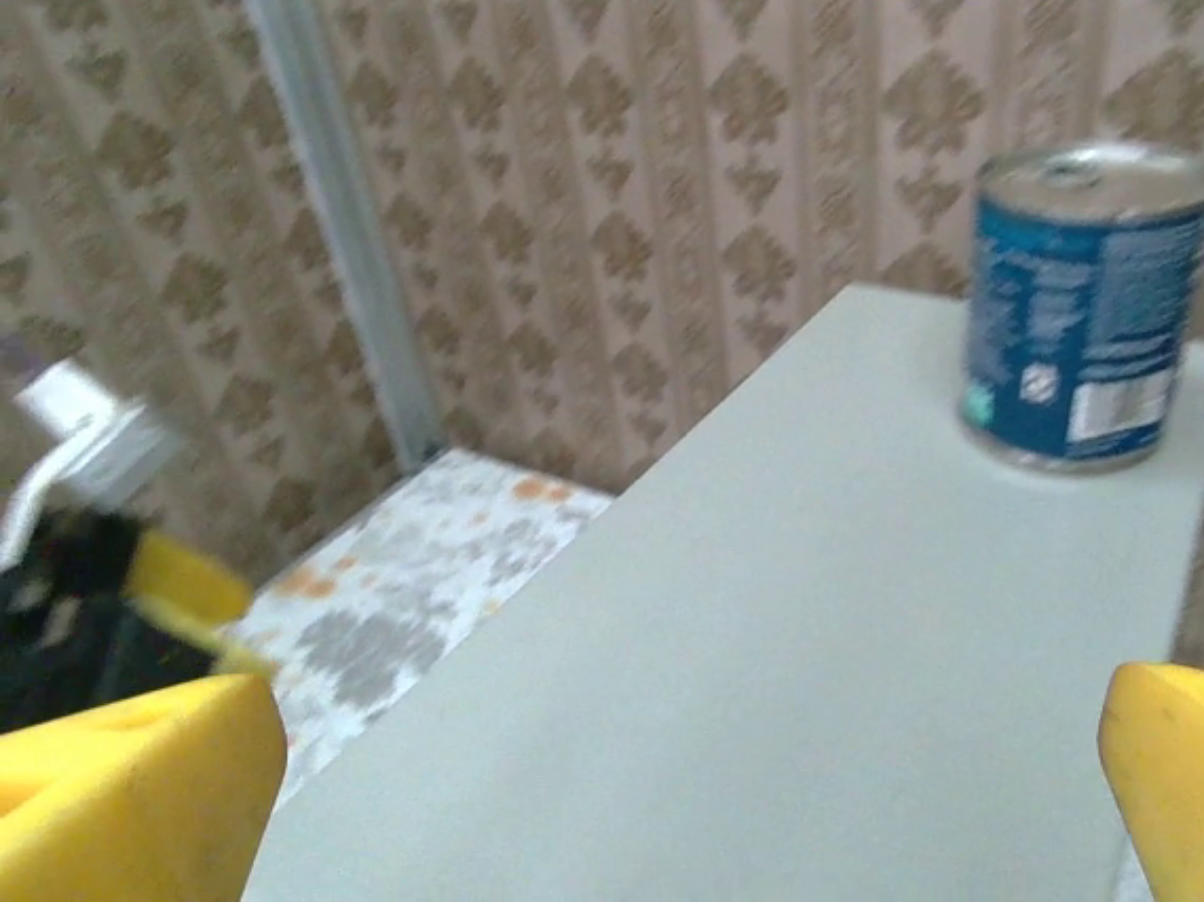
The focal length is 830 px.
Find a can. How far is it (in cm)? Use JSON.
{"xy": [1090, 231], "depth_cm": 28.1}
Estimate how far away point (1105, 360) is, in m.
0.303
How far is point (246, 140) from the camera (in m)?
0.824
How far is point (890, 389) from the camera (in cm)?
40.3
